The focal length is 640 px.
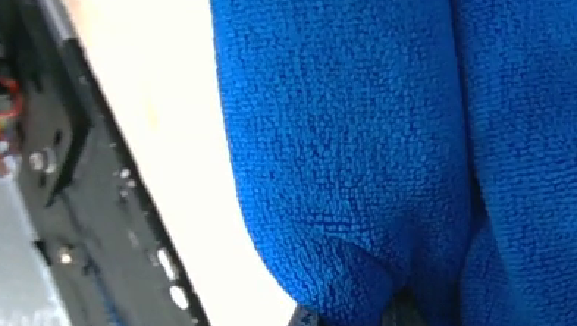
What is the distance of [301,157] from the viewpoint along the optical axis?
0.394 ft

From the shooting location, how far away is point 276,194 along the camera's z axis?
0.122m

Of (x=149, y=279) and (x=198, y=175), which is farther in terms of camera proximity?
(x=149, y=279)

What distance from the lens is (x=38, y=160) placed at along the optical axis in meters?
0.346

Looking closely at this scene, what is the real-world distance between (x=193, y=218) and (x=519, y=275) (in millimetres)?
163

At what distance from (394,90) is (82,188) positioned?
0.823ft

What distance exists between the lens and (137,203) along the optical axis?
0.295 m

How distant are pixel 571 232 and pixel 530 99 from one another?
27 mm

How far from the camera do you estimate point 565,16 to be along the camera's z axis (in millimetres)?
117

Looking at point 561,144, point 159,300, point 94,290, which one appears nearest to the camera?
point 561,144

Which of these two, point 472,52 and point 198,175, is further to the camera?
point 198,175

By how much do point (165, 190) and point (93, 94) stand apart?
0.074 meters

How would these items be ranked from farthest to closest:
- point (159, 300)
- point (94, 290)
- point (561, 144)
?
1. point (94, 290)
2. point (159, 300)
3. point (561, 144)

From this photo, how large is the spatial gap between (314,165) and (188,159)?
146 mm

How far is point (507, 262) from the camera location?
122mm

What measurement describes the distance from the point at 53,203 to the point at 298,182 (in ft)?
0.887

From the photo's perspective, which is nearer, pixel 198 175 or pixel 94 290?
pixel 198 175

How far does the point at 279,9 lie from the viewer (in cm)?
12.0

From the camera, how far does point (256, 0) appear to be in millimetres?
121

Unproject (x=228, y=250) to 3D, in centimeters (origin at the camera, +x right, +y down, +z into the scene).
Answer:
(-2.2, 3.3, 24.2)

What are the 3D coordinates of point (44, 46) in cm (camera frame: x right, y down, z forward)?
(-11.8, -5.7, 34.0)

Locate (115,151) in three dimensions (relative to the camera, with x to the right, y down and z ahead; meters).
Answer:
(-0.078, -0.004, 0.306)

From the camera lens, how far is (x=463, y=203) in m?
0.127
